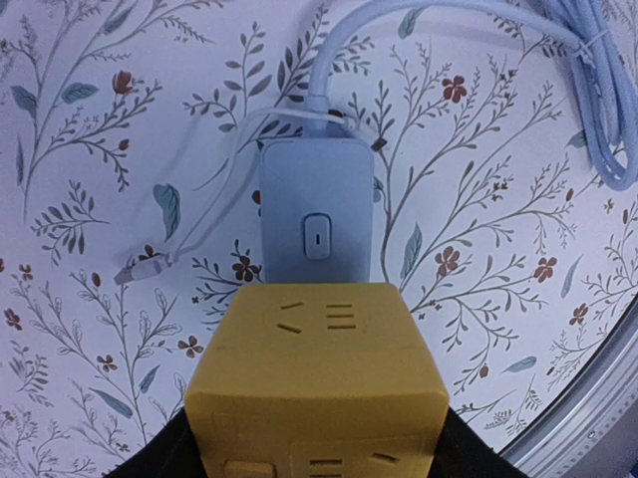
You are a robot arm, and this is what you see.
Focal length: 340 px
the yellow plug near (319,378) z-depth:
0.068 m
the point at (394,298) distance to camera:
0.105 m
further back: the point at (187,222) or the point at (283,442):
The point at (187,222)
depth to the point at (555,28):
0.109 m
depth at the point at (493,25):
0.138 m
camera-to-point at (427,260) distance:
0.169 m
